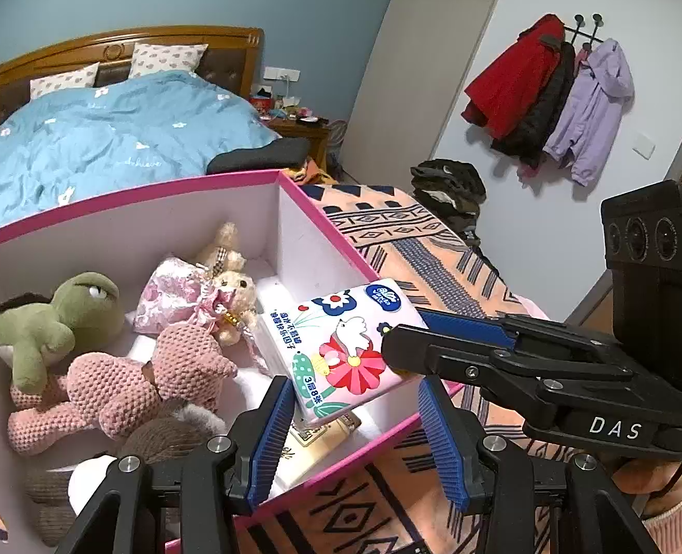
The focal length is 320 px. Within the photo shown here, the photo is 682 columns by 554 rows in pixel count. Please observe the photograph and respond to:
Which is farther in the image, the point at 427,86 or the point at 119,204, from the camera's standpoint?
the point at 427,86

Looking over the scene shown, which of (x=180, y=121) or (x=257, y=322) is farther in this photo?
(x=180, y=121)

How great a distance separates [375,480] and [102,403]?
0.616 ft

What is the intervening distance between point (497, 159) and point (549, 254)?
0.52m

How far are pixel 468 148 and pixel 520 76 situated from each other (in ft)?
1.71

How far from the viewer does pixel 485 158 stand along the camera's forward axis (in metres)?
1.41

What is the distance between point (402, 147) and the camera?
1834mm

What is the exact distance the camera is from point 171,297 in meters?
0.22

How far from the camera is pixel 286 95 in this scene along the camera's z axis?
187.6cm

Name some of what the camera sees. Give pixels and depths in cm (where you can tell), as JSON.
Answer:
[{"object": "pink knitted plush", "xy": [124, 388], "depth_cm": 14.7}, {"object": "green plush", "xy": [57, 320]}, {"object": "small rabbit", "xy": [233, 289], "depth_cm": 22.3}, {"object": "box", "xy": [124, 196], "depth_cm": 20.0}]

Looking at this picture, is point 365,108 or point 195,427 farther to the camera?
point 365,108

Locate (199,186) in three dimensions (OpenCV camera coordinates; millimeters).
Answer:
(-115, -75, 236)

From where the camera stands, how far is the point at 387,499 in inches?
7.23

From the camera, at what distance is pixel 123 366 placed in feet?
0.53

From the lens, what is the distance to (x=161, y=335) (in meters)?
0.18

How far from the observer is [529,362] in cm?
9.3

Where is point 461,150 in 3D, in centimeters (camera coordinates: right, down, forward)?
(62.6, -68.3, 151.7)

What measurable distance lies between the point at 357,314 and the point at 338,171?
2434 mm
